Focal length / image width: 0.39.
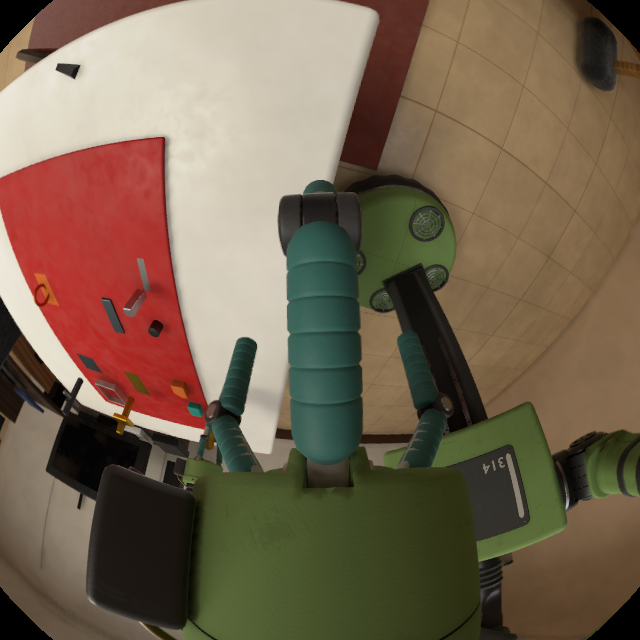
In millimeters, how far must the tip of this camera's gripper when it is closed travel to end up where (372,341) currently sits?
1479

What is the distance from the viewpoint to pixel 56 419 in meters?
1.705

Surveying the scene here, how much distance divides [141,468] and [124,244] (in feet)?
5.957

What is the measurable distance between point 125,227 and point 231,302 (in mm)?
218

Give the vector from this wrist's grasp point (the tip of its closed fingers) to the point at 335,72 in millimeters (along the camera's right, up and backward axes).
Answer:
(14, 254, -41)

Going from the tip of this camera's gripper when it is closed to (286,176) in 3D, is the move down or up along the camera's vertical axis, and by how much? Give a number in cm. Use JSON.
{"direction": "up", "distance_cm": 16.2}

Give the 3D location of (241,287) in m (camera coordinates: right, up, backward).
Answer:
(-0.123, 0.051, -0.379)

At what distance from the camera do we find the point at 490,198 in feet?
2.910

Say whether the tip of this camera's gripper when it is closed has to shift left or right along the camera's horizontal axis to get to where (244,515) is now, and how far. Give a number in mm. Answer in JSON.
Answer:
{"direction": "left", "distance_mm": 16}

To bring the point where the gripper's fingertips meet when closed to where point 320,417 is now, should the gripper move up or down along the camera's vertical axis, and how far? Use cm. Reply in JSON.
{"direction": "down", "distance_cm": 2.5}

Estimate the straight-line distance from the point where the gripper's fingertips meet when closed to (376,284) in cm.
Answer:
87.0

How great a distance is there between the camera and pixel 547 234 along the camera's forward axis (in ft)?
3.159

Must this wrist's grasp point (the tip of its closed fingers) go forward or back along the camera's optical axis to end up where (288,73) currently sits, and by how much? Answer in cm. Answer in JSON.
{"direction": "forward", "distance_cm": 4.2}

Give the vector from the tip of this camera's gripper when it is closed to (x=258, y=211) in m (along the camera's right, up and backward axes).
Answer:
(-0.081, 0.130, -0.162)

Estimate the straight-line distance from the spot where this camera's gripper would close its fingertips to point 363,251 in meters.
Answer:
0.782

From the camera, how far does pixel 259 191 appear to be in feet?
0.903

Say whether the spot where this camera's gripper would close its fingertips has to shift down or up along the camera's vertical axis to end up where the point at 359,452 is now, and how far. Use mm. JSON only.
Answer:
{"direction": "down", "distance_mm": 35}

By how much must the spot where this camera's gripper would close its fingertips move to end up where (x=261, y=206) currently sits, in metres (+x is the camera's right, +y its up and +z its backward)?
(-0.077, 0.135, -0.157)

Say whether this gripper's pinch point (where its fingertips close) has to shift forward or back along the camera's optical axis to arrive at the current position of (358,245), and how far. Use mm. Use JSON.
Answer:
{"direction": "back", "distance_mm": 85}

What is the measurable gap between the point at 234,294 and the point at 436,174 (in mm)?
958
